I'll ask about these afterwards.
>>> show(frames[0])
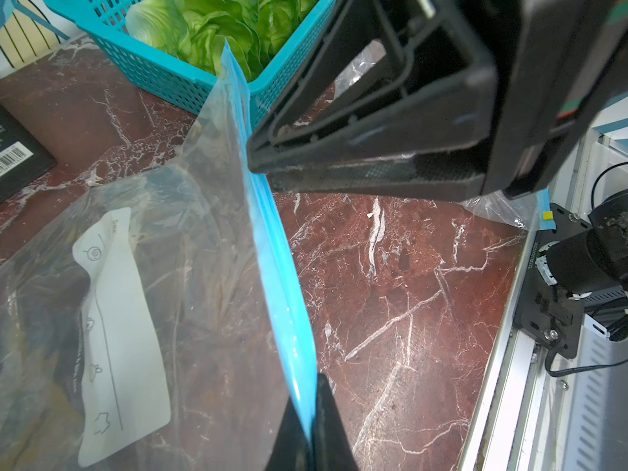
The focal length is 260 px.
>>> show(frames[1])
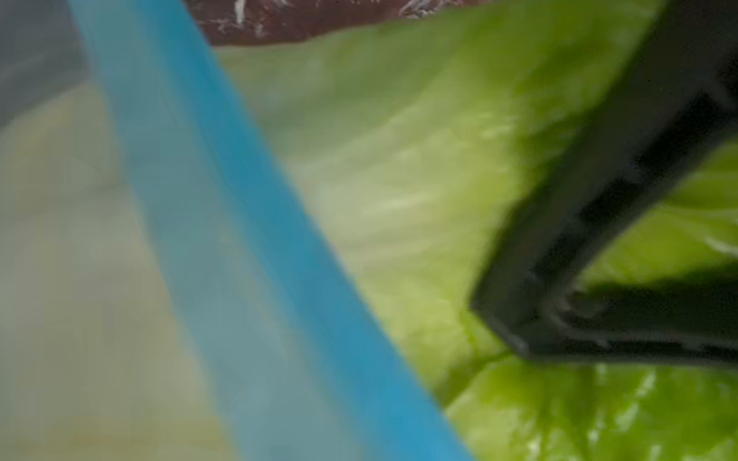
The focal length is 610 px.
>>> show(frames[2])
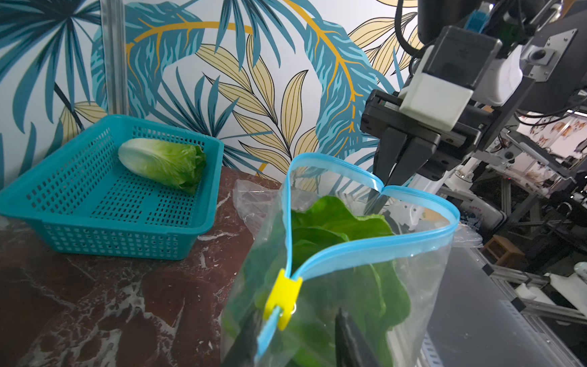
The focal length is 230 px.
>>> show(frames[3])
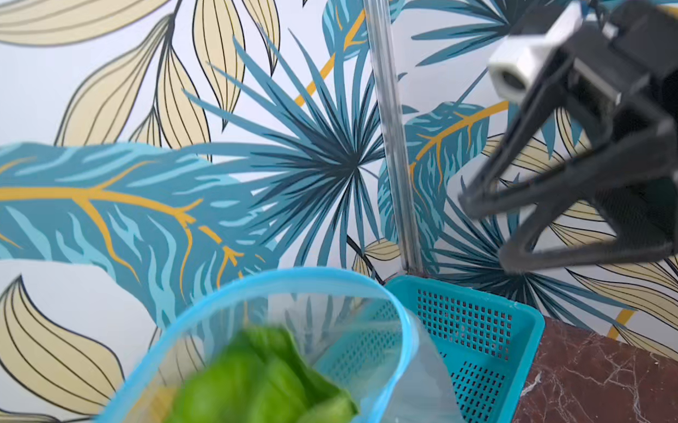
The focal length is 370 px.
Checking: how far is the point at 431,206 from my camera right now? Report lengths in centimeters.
80.4 centimeters
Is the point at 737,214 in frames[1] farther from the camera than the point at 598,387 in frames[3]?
no
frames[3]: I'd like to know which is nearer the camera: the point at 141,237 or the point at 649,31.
the point at 649,31
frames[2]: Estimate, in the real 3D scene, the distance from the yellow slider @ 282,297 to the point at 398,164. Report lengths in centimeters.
16.8 centimeters
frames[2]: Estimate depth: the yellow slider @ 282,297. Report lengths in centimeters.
8.1 centimeters
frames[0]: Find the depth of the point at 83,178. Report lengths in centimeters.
31.4 centimeters
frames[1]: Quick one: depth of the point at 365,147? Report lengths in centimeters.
8.5 centimeters
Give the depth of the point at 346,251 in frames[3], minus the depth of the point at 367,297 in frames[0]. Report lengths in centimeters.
45.9 centimeters
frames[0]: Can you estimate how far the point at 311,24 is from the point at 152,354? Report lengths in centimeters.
38.6 centimeters
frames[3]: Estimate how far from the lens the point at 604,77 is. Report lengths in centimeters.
13.7 centimeters
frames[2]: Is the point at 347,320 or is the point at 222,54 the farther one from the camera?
the point at 222,54
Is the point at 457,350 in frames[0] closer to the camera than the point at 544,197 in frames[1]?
no
